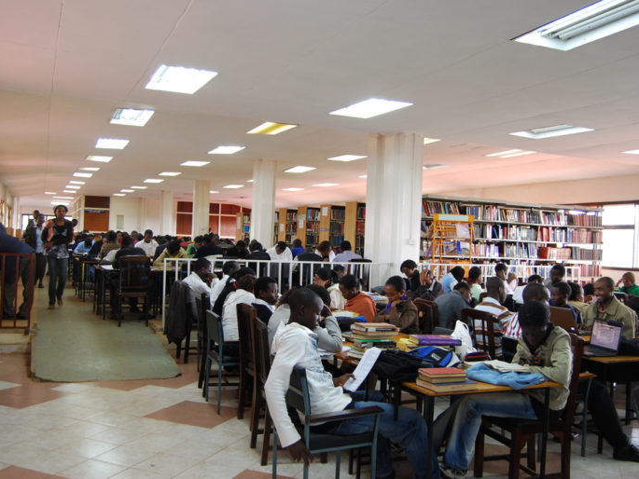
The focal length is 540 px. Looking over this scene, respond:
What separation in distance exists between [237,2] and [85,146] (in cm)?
890

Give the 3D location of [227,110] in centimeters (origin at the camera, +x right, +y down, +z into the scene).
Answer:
(-123, -172, 720)

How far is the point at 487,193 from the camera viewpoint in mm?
16504

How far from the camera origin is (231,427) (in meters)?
4.05

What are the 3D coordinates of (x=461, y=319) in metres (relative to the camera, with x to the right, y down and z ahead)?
(1.23, 0.69, 4.69)

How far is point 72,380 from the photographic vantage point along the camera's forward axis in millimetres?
5033

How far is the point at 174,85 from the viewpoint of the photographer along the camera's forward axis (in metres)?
6.22

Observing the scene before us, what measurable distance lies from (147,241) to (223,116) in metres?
4.21

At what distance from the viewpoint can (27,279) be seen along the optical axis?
21.2 feet

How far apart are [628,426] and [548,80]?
10.9 feet

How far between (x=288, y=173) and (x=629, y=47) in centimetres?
1109

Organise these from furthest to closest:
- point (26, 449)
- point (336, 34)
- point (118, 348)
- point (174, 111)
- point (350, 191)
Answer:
point (350, 191), point (174, 111), point (118, 348), point (336, 34), point (26, 449)

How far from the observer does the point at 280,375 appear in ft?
8.63

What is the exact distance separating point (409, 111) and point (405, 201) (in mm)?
1804

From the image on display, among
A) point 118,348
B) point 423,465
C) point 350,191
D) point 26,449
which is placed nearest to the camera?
point 423,465

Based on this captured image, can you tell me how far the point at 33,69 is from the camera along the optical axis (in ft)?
18.4

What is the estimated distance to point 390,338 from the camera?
12.0 ft

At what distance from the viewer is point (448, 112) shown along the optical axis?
6951 millimetres

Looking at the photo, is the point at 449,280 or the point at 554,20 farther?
the point at 449,280

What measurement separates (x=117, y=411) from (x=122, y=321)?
3.81 metres

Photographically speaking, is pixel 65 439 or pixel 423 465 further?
pixel 65 439

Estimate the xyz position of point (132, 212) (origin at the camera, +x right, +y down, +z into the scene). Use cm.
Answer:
(-887, -126, 2571)

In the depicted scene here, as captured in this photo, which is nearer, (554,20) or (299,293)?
(299,293)
